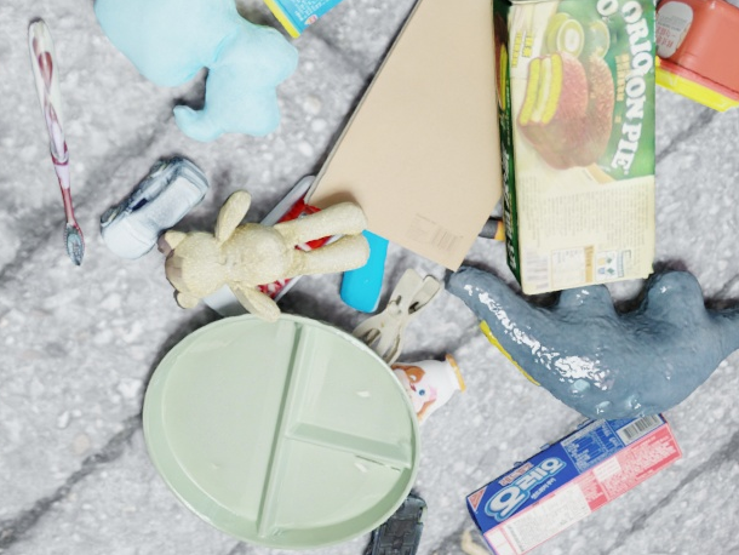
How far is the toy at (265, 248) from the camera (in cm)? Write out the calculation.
Edges: (162, 240), (367, 257)
True size ≈ 15.6 cm
Apparent size = √((367 - 162)² + (257 - 240)²) = 206 px
Focal length ≈ 1110 px
Depth = focal length · true size / apparent size = 1110 · 15.6 / 206 = 84.1 cm
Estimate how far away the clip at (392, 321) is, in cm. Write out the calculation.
Edges: (432, 275), (371, 349)
True size ≈ 8.0 cm
Apparent size = √((432 - 371)² + (349 - 275)²) = 96 px
Depth = focal length · true size / apparent size = 1110 · 8.0 / 96 = 92.5 cm
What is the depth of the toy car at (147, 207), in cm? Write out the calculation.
Edges: (109, 250), (198, 166)
True size ≈ 9.1 cm
Apparent size = √((198 - 109)² + (250 - 166)²) = 122 px
Depth = focal length · true size / apparent size = 1110 · 9.1 / 122 = 82.8 cm
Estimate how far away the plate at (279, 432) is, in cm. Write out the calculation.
Edges: (143, 432), (418, 432)
True size ≈ 22.6 cm
Apparent size = 418 - 143 = 275 px
Depth = focal length · true size / apparent size = 1110 · 22.6 / 275 = 91.2 cm
